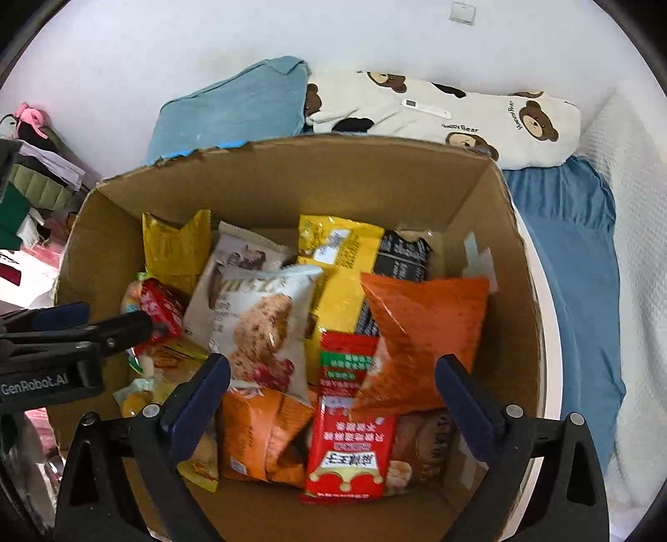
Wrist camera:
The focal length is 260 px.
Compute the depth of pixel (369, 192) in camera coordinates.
6.9 in

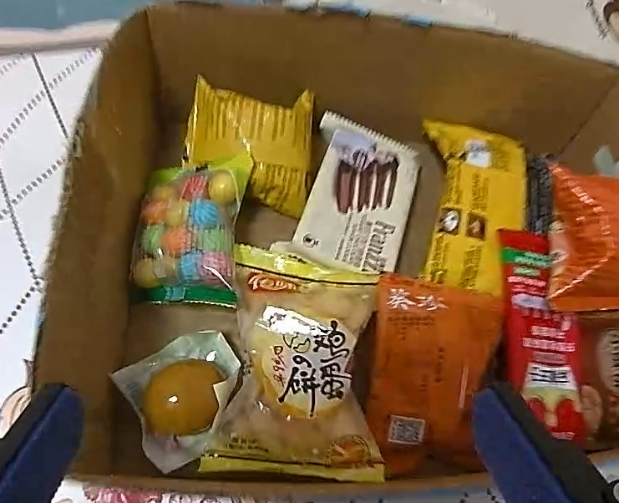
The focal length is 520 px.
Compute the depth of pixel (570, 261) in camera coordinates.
10.3 in

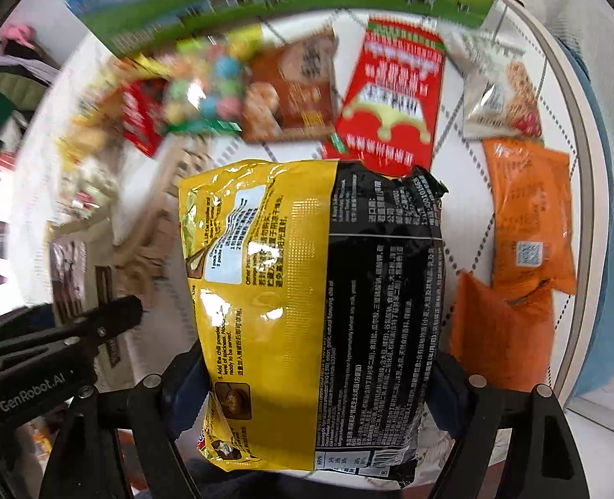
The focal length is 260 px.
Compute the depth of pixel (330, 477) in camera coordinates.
5.5 in

